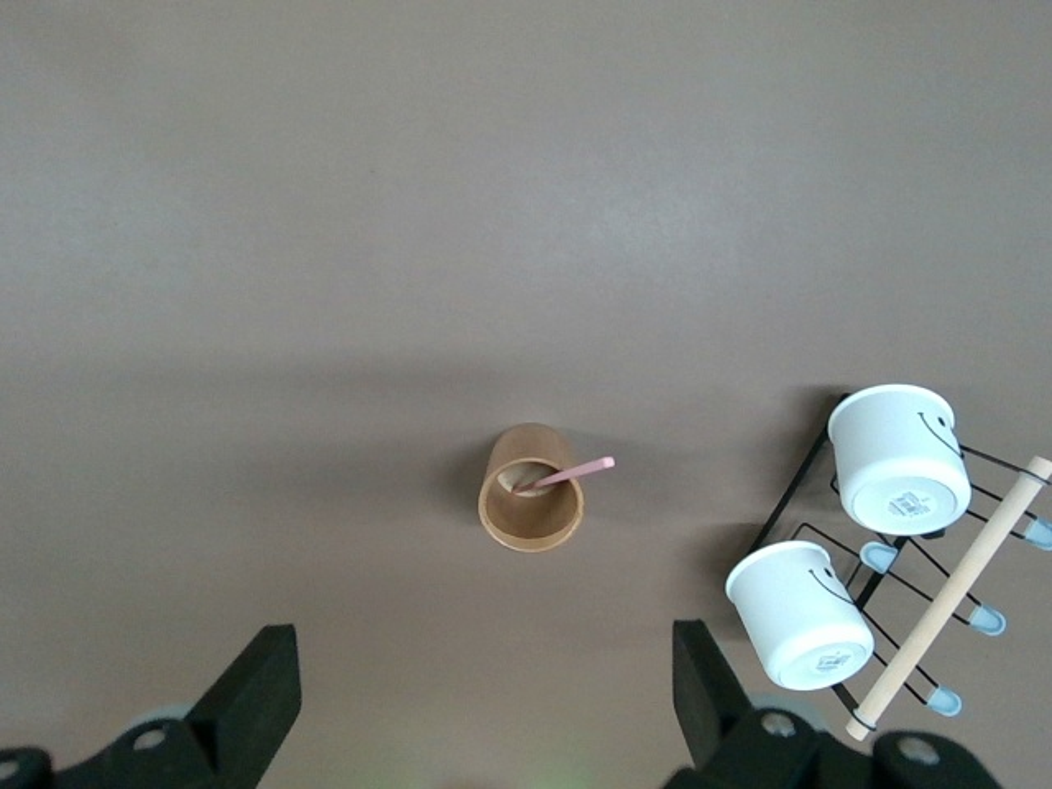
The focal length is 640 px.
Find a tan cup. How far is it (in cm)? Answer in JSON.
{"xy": [531, 521], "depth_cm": 55.4}
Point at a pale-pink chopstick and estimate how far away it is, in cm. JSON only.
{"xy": [600, 464], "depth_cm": 47.4}
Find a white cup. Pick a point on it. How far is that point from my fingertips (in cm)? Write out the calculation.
Where the fingertips would meet: pixel (487, 628), depth ≈ 16.4 cm
White cup: pixel (809, 633), depth ≈ 47.7 cm
Forward = object depth - fingertip depth = 47.7 - 16.4 = 31.3 cm
Right of the fingertips ≈ 22.2 cm
Down from the fingertips ≈ 11.9 cm
Distance = √(forward² + right² + down²) = √(31.3² + 22.2² + 11.9²) = 40.2 cm
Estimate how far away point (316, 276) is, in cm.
59.4
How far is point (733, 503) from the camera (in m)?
0.630
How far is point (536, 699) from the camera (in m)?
0.672
